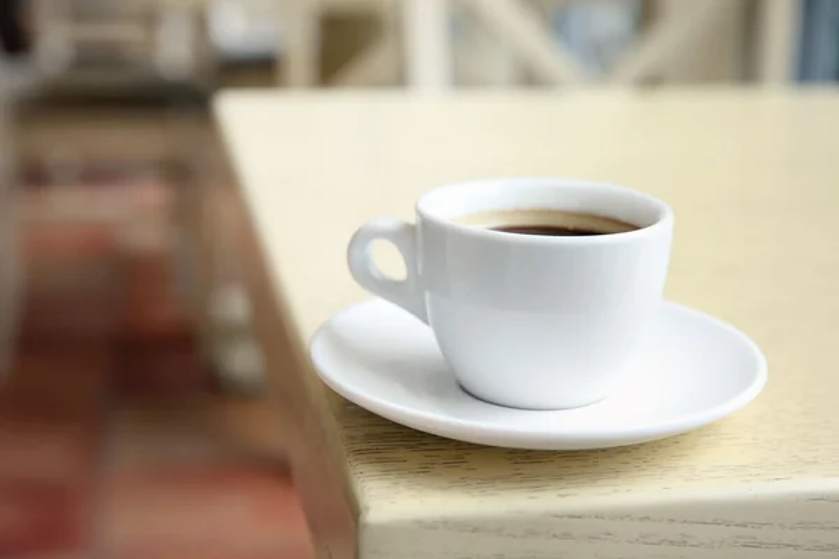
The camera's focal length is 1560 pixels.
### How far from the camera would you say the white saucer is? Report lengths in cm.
50.1 centimetres.

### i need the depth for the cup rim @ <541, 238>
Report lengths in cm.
48.6 centimetres.

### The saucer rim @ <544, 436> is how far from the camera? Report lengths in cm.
46.3 centimetres.

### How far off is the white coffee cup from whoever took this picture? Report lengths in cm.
49.0 centimetres.

